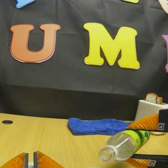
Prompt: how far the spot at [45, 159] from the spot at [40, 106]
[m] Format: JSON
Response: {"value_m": 0.617}

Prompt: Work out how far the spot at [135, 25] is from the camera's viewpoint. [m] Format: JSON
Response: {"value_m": 0.789}

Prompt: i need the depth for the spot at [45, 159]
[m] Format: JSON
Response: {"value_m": 0.118}

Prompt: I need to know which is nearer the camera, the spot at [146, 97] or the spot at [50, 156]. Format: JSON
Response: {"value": "spot at [50, 156]"}

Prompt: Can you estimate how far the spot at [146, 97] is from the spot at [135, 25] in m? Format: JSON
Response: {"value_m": 0.501}

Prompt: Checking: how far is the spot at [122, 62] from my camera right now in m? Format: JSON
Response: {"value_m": 0.765}

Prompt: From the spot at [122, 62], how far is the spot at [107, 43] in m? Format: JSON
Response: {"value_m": 0.143}

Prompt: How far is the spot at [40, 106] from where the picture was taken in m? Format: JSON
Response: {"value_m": 0.701}

